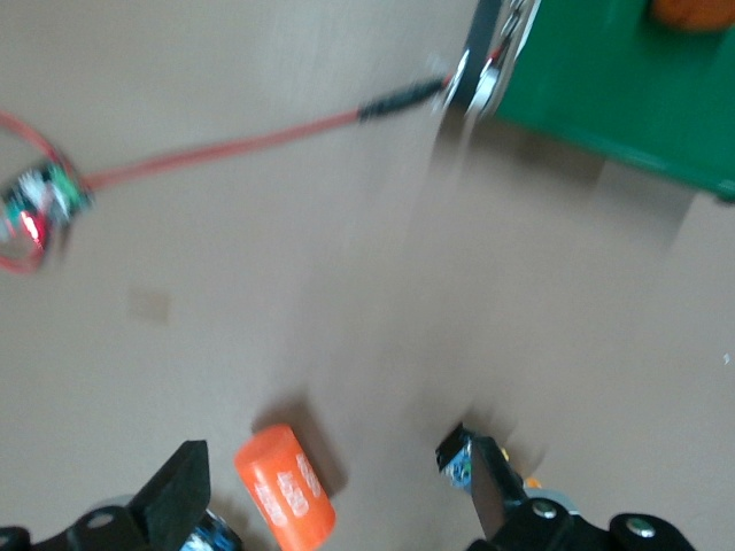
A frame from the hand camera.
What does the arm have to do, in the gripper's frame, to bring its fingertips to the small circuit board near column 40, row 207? left by 21.0 cm; up by 9.9 cm; forward by 13.8 cm
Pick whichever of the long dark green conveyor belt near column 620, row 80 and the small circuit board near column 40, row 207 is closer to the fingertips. long dark green conveyor belt
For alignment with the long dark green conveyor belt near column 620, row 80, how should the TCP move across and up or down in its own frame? right by 14.2 cm; up by 16.1 cm
